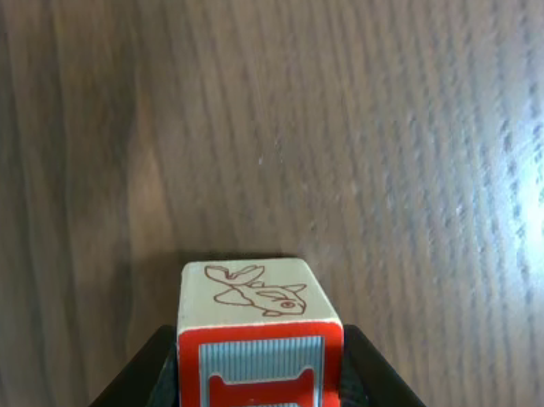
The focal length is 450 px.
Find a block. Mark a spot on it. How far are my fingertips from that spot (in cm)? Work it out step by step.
Where the fingertips would meet: pixel (252, 350), depth ≈ 9.5 cm
Block: pixel (258, 319), depth ≈ 7.6 cm
Ahead = object depth - fingertip depth = 7.6 - 9.5 = -1.9 cm
Right of the fingertips ≈ 0.1 cm
Down from the fingertips ≈ -1.2 cm
Distance = √(ahead² + right² + down²) = √((-1.9)² + 0.1² + (-1.2)²) = 2.2 cm
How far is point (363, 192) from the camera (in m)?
0.106
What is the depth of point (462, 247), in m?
0.103
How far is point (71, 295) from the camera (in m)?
0.123
